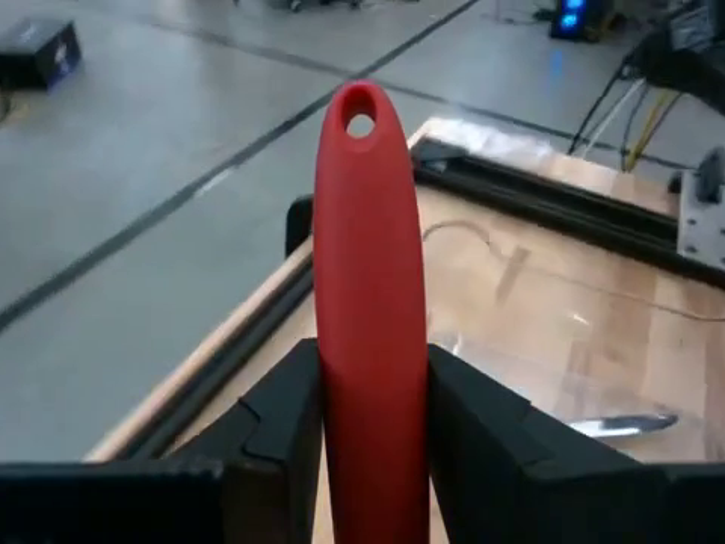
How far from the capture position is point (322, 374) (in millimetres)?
90

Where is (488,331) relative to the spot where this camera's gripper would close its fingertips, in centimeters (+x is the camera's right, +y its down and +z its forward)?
(10.4, 3.1, 31.4)

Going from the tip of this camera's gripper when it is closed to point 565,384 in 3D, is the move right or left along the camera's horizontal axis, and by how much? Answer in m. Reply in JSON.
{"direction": "right", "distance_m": 0.154}

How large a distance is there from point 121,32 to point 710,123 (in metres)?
3.74

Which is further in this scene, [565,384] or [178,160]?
[178,160]

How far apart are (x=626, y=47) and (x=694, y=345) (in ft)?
12.28

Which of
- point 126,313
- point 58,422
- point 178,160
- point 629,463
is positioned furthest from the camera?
point 178,160

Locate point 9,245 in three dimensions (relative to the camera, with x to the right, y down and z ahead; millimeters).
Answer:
(-1344, -101, 1752)

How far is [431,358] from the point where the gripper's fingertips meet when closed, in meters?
0.02

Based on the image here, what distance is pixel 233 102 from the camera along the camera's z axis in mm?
2673

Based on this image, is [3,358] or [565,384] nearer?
[565,384]

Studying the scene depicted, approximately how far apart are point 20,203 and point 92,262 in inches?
22.03

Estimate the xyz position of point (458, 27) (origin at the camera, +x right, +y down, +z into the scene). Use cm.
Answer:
(70.4, -181.1, 369.8)

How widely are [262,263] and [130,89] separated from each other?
169.1cm

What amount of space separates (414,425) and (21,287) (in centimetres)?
193.3

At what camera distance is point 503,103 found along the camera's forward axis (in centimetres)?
280.9

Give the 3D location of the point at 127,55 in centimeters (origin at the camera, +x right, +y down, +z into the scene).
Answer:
(-152.4, -140.6, 305.5)

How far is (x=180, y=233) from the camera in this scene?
1.86 meters

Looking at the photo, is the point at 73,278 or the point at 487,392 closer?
the point at 487,392

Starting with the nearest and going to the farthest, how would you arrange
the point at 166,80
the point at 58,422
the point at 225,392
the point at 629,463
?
the point at 629,463
the point at 225,392
the point at 58,422
the point at 166,80

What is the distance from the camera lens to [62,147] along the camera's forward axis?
89.13 inches

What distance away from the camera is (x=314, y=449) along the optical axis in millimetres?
84

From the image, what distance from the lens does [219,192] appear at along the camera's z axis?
206.5 centimetres

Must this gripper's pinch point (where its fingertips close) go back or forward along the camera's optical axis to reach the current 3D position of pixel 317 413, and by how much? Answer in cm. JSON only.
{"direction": "back", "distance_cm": 2.4}

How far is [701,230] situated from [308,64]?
296.7 cm

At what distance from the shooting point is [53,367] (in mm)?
1391

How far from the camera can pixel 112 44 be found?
10.435 ft
